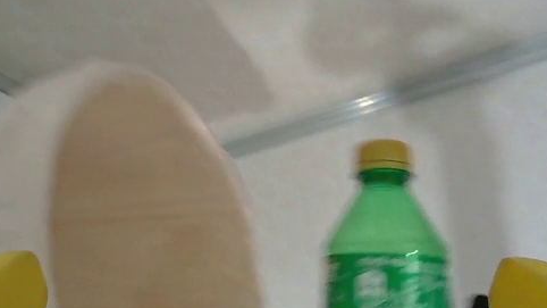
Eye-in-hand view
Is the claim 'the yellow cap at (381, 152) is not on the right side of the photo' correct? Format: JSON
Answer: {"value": "no"}
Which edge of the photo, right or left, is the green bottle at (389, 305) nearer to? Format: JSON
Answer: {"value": "right"}
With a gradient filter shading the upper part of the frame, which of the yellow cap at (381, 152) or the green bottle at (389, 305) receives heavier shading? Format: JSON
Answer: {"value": "the yellow cap"}
